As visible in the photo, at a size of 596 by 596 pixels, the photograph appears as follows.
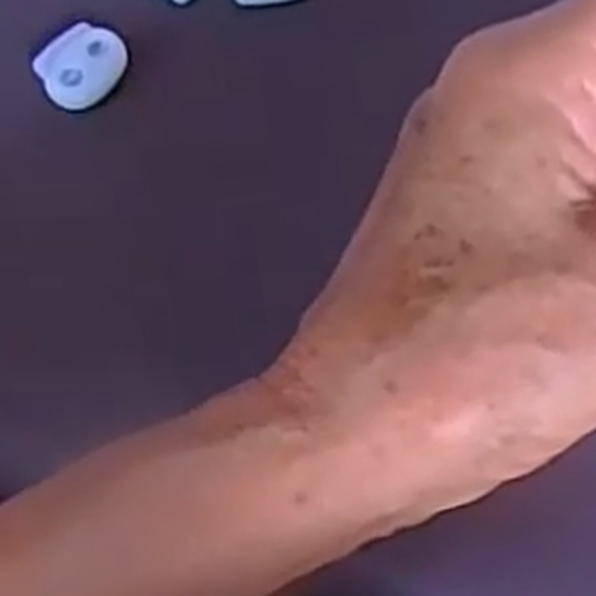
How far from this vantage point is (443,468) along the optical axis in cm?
22.3

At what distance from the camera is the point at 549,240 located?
22.9 cm

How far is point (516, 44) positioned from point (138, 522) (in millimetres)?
109

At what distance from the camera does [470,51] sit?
0.802 ft

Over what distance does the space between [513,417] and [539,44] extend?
2.72 inches

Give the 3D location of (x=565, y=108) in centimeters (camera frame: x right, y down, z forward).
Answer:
(4.8, -3.3, 23.8)

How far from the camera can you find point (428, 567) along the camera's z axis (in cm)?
29.5

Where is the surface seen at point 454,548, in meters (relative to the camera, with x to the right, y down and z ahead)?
(0.036, 0.058, 0.297)

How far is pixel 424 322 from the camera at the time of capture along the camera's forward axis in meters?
0.22

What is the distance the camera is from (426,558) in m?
0.29

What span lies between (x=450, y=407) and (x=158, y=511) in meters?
0.05

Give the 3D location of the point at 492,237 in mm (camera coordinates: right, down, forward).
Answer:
(34, -10, 229)

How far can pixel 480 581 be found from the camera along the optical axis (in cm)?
29.5

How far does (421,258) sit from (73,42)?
0.14m

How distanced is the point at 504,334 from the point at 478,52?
55mm

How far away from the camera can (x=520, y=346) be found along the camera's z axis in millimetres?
221

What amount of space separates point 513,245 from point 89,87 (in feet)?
0.46

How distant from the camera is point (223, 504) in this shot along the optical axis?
0.22 meters
